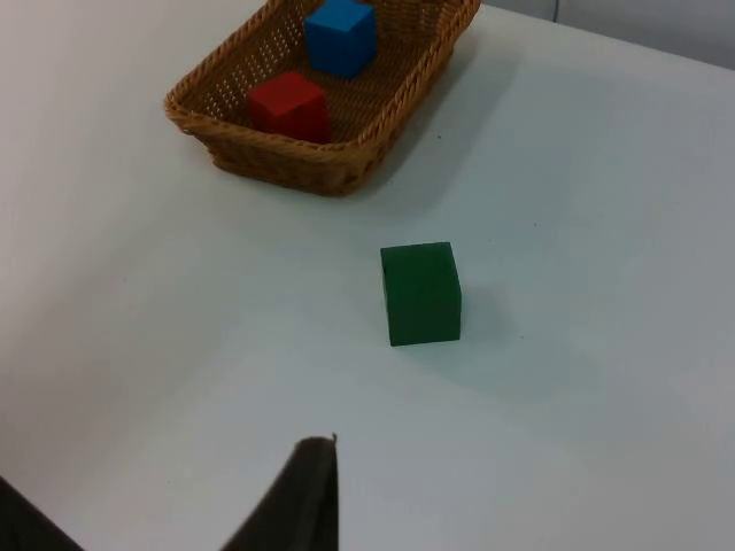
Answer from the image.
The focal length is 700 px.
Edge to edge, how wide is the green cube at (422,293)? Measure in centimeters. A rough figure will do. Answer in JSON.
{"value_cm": 5}
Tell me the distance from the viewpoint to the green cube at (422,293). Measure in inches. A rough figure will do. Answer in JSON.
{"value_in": 18}
